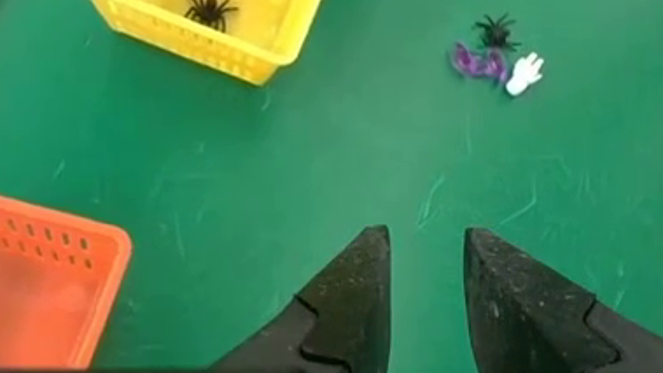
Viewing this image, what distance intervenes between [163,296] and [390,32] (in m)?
0.209

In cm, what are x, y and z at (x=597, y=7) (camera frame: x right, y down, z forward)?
(20.5, -13.8, 41.3)

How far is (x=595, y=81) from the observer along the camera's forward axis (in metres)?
0.391

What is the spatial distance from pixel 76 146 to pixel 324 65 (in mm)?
143

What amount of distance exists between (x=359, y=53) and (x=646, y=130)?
0.713 ft

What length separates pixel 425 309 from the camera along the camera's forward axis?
0.314 metres

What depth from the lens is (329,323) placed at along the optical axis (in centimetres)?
6.9

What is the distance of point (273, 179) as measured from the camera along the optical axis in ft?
1.034

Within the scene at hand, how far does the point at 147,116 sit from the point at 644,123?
33.5cm

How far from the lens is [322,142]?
32.9cm

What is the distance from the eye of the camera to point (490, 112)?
14.23 inches

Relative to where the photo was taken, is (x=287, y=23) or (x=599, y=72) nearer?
(x=287, y=23)

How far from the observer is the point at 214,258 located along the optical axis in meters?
0.296

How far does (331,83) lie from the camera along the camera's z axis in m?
0.341

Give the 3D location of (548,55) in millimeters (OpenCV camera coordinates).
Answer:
(155, -94, 388)

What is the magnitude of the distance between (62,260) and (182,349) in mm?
69

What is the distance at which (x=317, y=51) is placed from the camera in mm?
345

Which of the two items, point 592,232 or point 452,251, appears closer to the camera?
point 452,251

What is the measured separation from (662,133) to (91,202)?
14.79 inches

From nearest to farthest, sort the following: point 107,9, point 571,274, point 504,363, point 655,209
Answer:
point 504,363
point 107,9
point 571,274
point 655,209

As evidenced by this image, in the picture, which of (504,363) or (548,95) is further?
(548,95)

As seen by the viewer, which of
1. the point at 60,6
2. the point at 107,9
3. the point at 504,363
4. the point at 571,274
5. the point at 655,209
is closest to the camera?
the point at 504,363

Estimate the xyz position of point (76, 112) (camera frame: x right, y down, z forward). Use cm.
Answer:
(-13.1, -3.8, 30.2)
